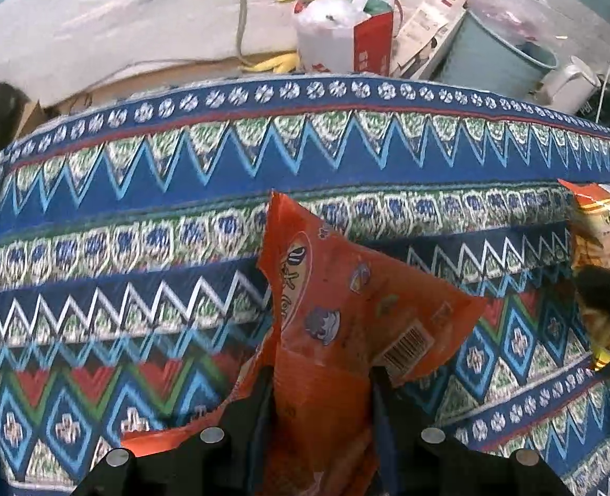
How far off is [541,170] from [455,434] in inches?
7.55

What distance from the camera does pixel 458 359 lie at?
0.484 ft

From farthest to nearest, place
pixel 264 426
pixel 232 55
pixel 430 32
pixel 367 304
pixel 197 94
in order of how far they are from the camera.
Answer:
pixel 232 55 → pixel 430 32 → pixel 197 94 → pixel 367 304 → pixel 264 426

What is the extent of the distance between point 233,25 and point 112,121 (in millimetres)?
617

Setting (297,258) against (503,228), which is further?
(503,228)

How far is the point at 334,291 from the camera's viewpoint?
0.345 feet

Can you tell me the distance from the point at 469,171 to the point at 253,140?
13.0 cm

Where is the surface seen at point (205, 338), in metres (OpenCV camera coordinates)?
(-0.045, 0.039, 0.135)

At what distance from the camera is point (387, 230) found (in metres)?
0.164

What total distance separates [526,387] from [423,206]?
12.5 cm

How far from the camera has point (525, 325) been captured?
158 mm

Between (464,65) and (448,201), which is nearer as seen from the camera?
(448,201)

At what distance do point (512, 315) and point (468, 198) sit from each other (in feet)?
0.248

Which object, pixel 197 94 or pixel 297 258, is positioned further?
pixel 197 94

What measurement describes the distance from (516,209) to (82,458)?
0.937 ft

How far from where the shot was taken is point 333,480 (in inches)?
3.53

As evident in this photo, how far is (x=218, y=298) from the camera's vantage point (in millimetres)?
142

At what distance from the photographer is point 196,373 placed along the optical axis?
0.420 ft

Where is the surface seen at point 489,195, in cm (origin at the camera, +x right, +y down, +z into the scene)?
(11.5, -3.7, 17.9)

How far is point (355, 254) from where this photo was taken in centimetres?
11.2

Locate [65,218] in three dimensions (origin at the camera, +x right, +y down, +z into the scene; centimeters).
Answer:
(-12.7, -2.0, 13.6)

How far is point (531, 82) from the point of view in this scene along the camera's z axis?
504 millimetres

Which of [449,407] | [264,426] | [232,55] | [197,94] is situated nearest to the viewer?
[264,426]
